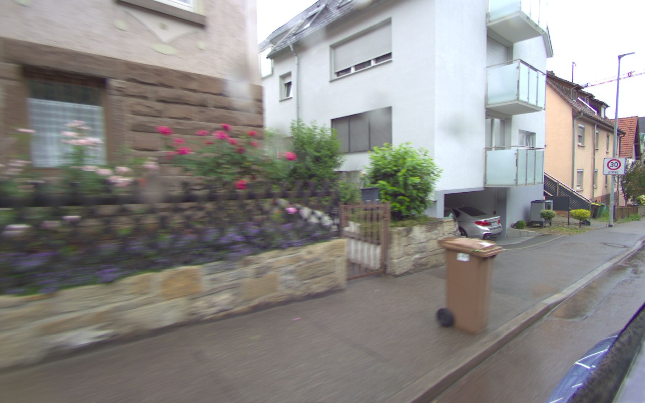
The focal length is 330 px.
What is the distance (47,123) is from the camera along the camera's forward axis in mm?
4147

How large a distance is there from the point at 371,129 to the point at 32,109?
373 inches

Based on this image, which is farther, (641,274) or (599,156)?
(599,156)

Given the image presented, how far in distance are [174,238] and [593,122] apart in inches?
1150

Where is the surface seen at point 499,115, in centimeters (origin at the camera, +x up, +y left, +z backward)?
(308, -709, -1302)

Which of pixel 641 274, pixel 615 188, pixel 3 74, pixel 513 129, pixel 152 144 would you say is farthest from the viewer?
pixel 615 188

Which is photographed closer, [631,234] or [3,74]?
[3,74]

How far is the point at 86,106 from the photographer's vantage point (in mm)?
4406

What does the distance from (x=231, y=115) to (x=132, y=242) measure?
3152 mm

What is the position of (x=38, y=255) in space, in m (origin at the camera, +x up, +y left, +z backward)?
(-0.44, 2.19, -2.62)

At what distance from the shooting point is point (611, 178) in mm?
28652

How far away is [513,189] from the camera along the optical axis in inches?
542

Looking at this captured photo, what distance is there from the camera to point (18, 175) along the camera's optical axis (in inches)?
130

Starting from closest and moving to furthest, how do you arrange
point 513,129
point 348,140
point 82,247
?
point 82,247
point 348,140
point 513,129

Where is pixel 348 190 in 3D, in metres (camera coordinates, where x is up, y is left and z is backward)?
(0.14, -0.67, -7.51)

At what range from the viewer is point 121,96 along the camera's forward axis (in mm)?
4525

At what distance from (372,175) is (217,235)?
363 centimetres

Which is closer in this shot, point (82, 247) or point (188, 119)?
point (82, 247)

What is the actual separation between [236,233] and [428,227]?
3743mm

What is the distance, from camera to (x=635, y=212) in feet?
74.8

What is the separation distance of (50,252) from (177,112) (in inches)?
101

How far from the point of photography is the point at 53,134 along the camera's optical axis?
419 centimetres

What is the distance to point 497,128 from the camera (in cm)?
1316
